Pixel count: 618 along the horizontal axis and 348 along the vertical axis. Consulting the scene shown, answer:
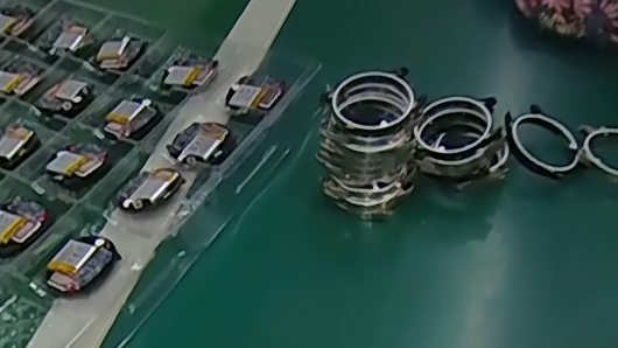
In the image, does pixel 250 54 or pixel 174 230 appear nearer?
pixel 174 230

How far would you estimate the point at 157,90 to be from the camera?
503mm

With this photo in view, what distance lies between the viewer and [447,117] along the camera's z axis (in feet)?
1.366

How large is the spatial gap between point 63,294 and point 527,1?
39.4cm

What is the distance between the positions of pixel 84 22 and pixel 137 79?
4.40 inches

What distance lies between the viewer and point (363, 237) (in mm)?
440

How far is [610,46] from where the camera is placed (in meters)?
0.479

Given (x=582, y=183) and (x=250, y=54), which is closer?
(x=582, y=183)

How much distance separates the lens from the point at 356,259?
0.450 metres

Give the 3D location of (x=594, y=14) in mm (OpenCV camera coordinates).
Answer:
(204, -114, 473)

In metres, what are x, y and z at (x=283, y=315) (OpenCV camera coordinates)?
(-0.018, 0.102, 0.476)

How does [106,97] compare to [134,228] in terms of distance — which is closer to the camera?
[134,228]

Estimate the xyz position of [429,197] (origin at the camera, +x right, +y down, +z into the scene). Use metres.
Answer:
(0.077, 0.015, 0.420)

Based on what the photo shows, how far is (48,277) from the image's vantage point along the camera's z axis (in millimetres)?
391

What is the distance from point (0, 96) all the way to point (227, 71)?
0.184 m

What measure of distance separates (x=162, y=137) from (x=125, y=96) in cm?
6.5

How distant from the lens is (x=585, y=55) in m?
0.489

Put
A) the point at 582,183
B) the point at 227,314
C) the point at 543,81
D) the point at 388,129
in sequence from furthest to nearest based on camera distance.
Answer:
the point at 543,81
the point at 227,314
the point at 582,183
the point at 388,129

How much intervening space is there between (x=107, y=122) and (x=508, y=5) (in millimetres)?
333

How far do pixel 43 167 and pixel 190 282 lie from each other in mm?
129

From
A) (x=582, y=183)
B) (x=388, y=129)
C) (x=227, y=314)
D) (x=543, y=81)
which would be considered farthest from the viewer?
(x=543, y=81)

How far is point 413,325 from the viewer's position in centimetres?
45.7

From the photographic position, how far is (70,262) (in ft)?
1.280
